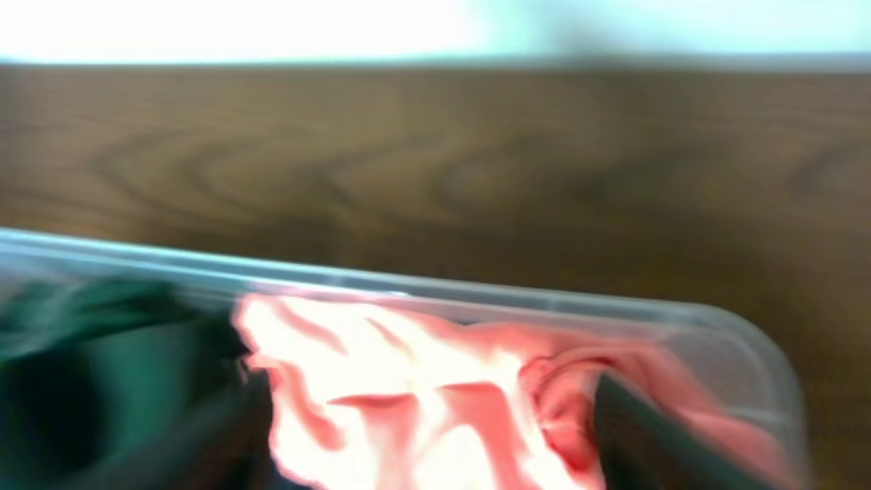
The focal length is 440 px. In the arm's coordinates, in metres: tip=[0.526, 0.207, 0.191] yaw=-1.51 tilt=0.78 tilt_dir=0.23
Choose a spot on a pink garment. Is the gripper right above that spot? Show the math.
Pink garment: at (407, 407)
Spot straight below the gripper: (464, 402)
Error right in the picture ≈ -0.022 m
Error up in the picture ≈ -0.002 m
Picture right, in the arm's axes = (cos(yaw), sin(yaw)) = (cos(-1.51), sin(-1.51)) = (0.061, -0.998)
Picture up, in the arm's axes = (-sin(yaw), cos(yaw)) = (0.998, 0.061)
Move = error right × picture right + error up × picture up = -0.022 × (0.061, -0.998) + (-0.002) × (0.998, 0.061) = (-0.003, 0.022) m
Target = tip + move = (0.526, 0.207) + (-0.003, 0.022) = (0.523, 0.229) m
Distance to move = √((-0.003)² + 0.022²) = 0.022 m
Lined up (within 0.02 m)? 0.022 ≥ 0.02, so no
